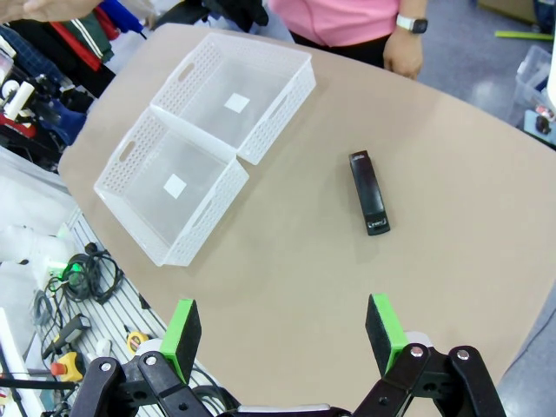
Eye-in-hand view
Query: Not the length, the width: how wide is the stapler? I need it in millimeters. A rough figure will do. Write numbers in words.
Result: thirty millimetres
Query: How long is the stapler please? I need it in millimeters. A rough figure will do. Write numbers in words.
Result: one hundred nineteen millimetres
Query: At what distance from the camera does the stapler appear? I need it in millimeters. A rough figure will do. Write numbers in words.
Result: four hundred twelve millimetres
